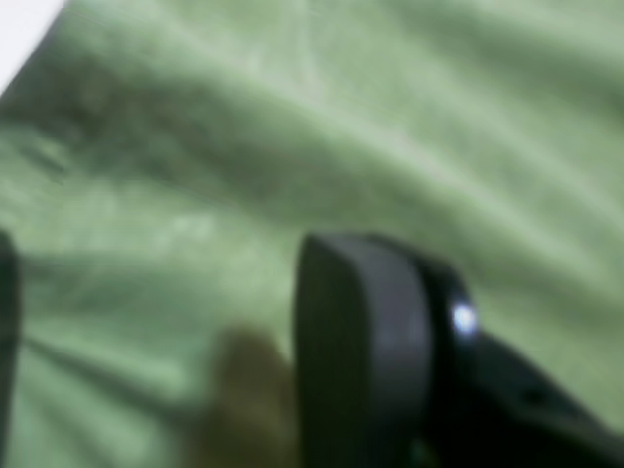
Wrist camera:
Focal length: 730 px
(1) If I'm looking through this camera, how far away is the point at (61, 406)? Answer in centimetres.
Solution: Roughly 12.4 cm
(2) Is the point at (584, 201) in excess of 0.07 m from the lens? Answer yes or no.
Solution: Yes
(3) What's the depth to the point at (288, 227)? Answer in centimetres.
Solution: Roughly 14.9 cm
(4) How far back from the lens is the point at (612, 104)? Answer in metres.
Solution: Roughly 0.187 m
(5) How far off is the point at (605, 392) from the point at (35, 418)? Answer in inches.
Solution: Roughly 4.7 in
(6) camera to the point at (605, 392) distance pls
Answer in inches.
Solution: Roughly 6.6 in
